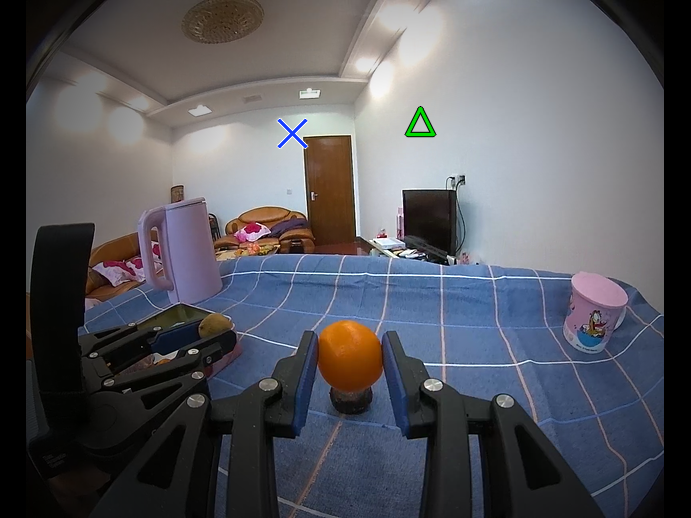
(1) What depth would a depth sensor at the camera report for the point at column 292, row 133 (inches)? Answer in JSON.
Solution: {"value_in": 150.2}
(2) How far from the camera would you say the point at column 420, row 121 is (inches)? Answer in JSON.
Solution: {"value_in": 72.7}
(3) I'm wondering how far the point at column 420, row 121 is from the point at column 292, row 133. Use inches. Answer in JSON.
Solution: {"value_in": 110.6}
